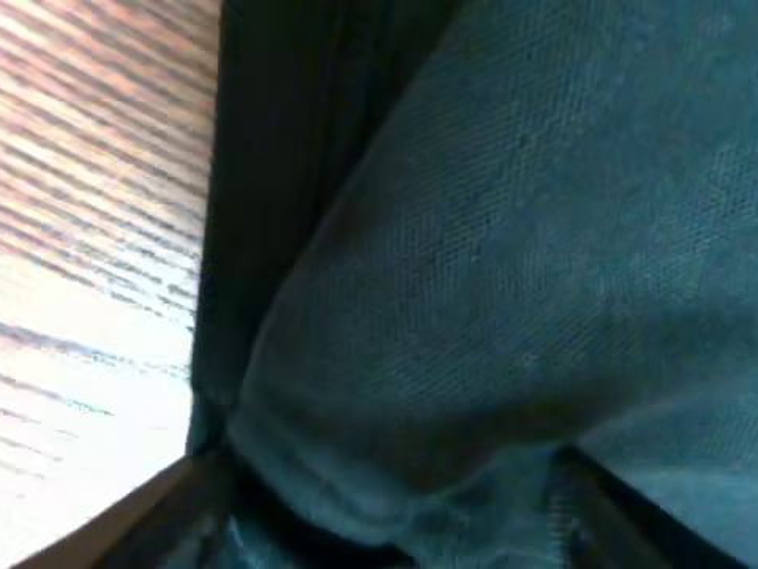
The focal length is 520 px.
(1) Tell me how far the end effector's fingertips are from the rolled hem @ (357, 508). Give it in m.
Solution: 0.012 meters
